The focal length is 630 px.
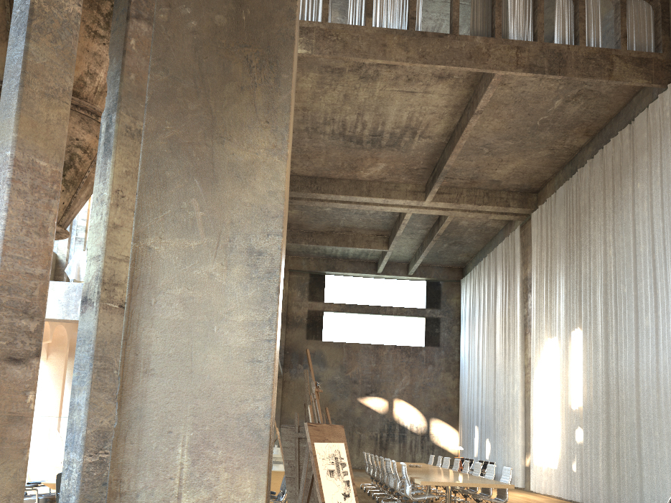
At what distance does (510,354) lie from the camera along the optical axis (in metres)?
20.9

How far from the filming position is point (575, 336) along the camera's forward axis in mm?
16004

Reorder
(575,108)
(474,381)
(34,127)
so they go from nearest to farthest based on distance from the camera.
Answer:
(34,127) < (575,108) < (474,381)

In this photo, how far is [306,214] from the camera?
23.5 metres

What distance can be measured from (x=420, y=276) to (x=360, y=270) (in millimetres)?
2789

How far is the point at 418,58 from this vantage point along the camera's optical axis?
43.0 ft

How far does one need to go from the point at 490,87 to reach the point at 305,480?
33.5ft

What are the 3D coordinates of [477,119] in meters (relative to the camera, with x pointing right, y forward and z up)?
(3.29, 15.10, 3.01)

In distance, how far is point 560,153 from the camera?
17.7m

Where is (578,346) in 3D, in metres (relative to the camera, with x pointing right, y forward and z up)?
(6.17, 15.73, -2.39)

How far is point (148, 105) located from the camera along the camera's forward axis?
16.3ft

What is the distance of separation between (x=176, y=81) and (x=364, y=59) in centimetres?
858

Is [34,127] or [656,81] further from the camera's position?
[656,81]

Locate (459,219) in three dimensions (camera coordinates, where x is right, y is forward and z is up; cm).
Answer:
(450, 2317, 112)

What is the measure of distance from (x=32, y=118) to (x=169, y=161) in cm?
99

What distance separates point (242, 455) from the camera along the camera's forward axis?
14.1 feet

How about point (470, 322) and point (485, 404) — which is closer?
point (485, 404)

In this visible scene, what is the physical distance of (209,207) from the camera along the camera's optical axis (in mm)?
4782

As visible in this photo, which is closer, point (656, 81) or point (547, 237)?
point (656, 81)

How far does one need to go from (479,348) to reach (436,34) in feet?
47.3

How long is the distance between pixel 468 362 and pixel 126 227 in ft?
72.0

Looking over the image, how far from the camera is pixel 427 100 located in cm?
1552

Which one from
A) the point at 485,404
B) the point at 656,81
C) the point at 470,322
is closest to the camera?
the point at 656,81
